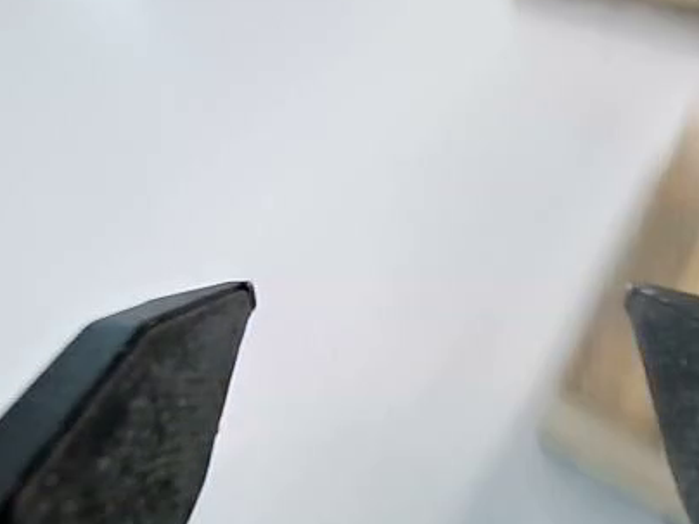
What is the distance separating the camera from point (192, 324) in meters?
0.081

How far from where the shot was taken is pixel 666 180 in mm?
202

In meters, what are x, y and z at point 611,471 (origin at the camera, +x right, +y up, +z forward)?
(0.072, -0.058, 0.138)

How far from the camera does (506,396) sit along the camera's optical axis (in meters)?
0.155

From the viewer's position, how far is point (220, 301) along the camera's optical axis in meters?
0.091

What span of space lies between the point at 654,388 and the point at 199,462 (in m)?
0.073

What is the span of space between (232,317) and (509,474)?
3.72 inches

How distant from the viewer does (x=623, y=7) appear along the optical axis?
274 millimetres

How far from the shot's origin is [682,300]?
77mm

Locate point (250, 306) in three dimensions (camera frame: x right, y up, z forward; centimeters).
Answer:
(-1.8, -0.8, 10.3)

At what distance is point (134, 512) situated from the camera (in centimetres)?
6.7

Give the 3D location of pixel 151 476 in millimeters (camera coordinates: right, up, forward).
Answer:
(-24, -26, 70)

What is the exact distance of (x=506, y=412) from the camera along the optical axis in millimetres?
152

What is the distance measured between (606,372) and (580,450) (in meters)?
0.027

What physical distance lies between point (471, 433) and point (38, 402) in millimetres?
117

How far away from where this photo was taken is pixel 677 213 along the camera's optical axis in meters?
0.191
